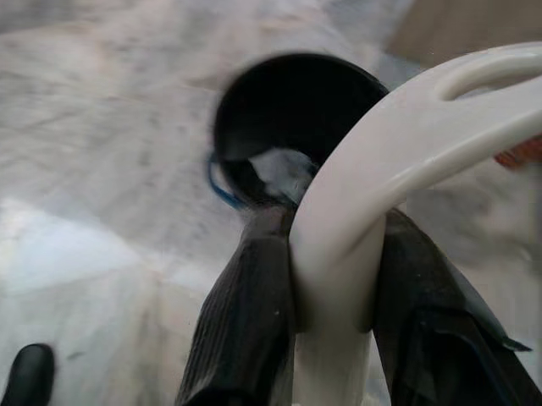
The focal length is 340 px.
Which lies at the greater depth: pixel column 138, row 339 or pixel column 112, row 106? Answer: Pixel column 112, row 106.
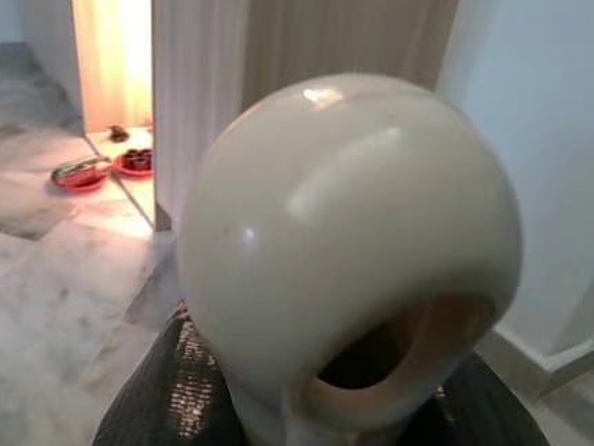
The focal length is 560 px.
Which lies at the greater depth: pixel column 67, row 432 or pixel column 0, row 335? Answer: Pixel column 0, row 335.
